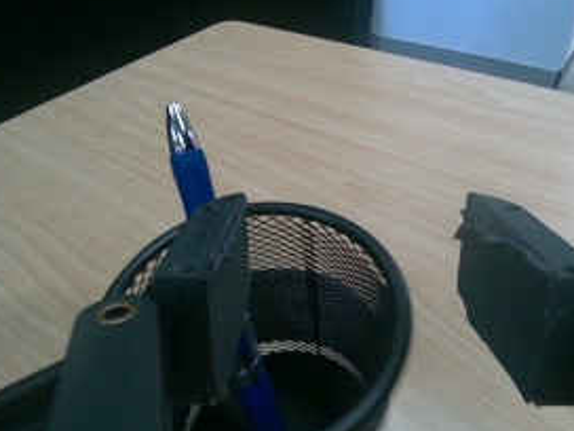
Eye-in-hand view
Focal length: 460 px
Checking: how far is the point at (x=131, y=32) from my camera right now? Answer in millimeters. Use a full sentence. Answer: Measured from the camera, the point at (x=131, y=32) is 1016 mm away.
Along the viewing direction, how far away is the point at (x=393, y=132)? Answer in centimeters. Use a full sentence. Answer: The z-distance from the camera to the point at (x=393, y=132) is 37 cm.
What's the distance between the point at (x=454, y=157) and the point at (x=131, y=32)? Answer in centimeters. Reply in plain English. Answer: Straight-line distance, the point at (x=454, y=157) to the point at (x=131, y=32): 90 cm.
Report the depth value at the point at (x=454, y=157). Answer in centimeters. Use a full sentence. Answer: The point at (x=454, y=157) appears at a camera distance of 33 cm.
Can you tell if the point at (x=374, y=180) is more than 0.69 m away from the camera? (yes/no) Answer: No.
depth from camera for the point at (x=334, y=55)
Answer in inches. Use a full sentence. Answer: The distance between the lens and the point at (x=334, y=55) is 19 in.
